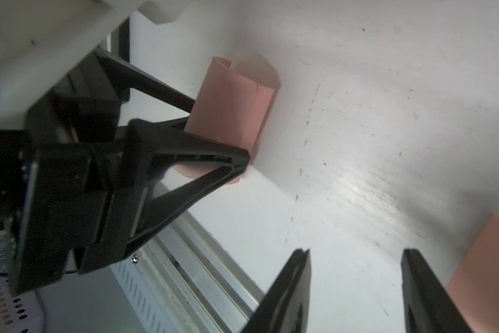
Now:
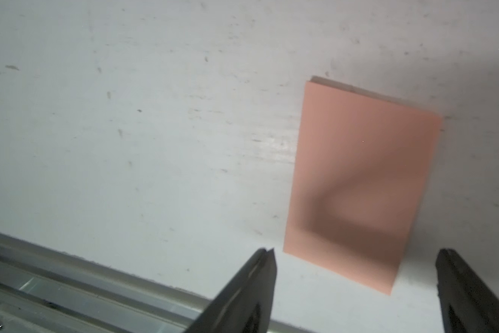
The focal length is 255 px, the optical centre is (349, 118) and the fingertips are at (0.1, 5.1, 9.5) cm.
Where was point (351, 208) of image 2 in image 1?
out of view
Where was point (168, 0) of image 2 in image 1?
[387, 101]
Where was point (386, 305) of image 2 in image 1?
out of view
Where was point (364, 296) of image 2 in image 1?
out of view
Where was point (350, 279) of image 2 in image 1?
out of view
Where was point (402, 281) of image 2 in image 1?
out of view
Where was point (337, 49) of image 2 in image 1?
out of view
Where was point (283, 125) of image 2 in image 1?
[450, 235]
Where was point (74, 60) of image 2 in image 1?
[292, 109]
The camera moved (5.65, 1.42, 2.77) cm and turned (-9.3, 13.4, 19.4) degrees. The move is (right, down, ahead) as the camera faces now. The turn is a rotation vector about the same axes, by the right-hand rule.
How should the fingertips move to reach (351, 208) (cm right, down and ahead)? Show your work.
Match in image 1: out of view, so can't triangulate
Estimated depth ≈ 10.8 cm
Right of the camera ≈ 0.1 cm
Down from the camera ≈ 3.5 cm
From the fingertips = (right, down, depth) − fingertips = (0.1, 3.5, 10.8) − (0.1, 5.1, 9.5) = (0.0, -1.6, 1.3) cm
Is that point where the fingertips would close? no
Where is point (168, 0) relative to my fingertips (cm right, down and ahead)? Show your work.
Match in image 1: (387, 101)
Lens distortion: small
Without the rotation = (387, 101) rotated by (9.3, -13.4, -19.4) degrees = (313, 57)
Shift in x = 313 − 168 = 145 px
Pixels from centre = 313 − 349 = -36 px
Depth = (focal length × move right − pixels from centre × move ahead) ÷ shift = (255 × 5.65 − (-36) × 2.77) ÷ 145 = (1440.75 − (-99.72)) ÷ 145 = 1540.47 ÷ 145 = 10.6 cm
Right of the camera ≈ -7.5 cm
Down from the camera ≈ -4.6 cm
From the fingertips = (right, down, depth) − fingertips = (-7.5, -4.6, 10.6) − (0.1, 5.1, 9.5) = (-7.6, -9.7, 1.1) cm
Is that point where the fingertips would close? no
